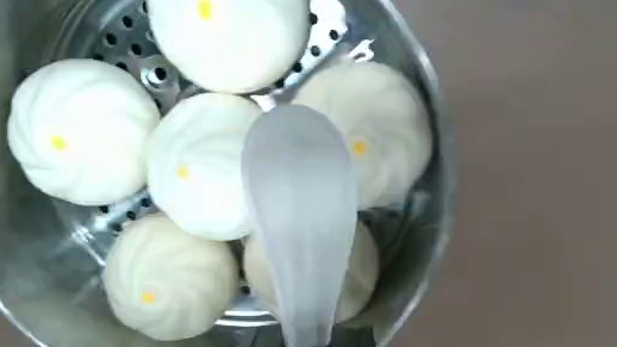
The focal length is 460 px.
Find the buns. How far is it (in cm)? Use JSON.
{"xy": [226, 5], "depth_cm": 20.4}
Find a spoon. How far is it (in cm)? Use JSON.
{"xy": [300, 214], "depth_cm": 14.4}
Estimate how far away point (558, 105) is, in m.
0.390
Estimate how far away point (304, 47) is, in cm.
23.6
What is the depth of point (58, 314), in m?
0.256
